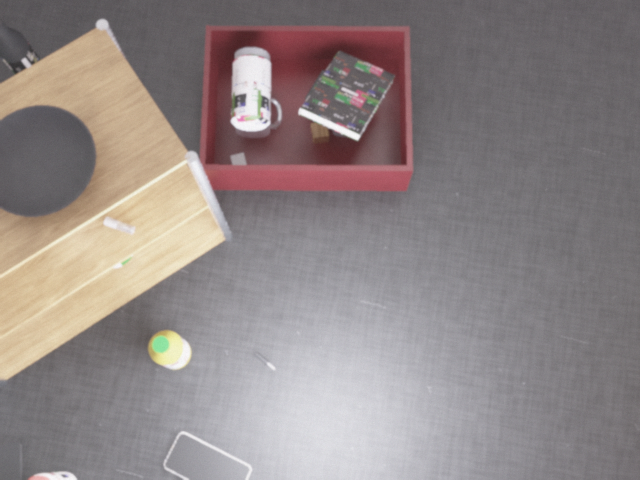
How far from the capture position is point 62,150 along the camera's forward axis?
1.144 meters

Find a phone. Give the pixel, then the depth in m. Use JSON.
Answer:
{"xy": [203, 461], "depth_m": 1.468}

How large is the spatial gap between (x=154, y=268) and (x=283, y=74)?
1.591 ft

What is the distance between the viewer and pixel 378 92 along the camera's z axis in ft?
5.040

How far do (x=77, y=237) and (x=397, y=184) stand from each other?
613mm

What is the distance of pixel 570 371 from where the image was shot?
151.4cm

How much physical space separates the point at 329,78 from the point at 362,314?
18.13 inches

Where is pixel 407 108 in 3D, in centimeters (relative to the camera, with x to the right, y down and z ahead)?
(16.7, -25.1, 152.2)

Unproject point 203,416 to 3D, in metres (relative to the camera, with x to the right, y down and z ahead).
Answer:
(-0.219, 0.332, 1.497)

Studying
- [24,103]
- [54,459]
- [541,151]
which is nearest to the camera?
[24,103]

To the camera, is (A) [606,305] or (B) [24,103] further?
(A) [606,305]

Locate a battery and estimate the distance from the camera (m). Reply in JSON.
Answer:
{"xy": [119, 225], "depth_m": 1.337}

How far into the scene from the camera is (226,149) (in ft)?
5.339

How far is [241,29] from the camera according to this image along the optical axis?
1.566 m

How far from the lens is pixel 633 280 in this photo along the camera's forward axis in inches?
61.32

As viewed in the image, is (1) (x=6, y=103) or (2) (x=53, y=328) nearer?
(1) (x=6, y=103)

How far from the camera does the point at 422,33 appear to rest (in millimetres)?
1694

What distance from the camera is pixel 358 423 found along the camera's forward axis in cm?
149.2

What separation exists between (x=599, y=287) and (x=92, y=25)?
1179 mm
